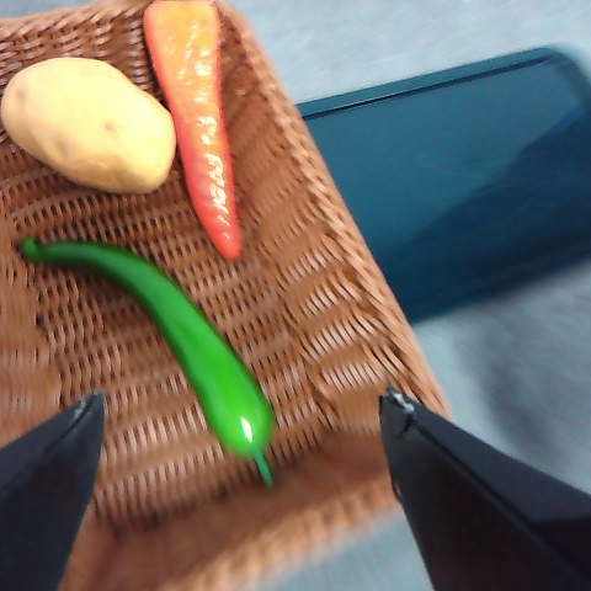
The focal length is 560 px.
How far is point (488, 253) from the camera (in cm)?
35.8
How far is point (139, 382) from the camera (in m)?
0.293
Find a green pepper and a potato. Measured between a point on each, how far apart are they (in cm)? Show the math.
Green pepper: at (175, 326), depth ≈ 27.7 cm
Potato: at (88, 122), depth ≈ 28.6 cm
Offset in the image plane ≈ 11.4 cm
Depth offset = 28.6 − 27.7 = 0.9 cm
Total distance = √(offset in the image plane² + depth offset²) = √(11.4² + 0.9²) = 11.4 cm
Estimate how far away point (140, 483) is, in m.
0.274
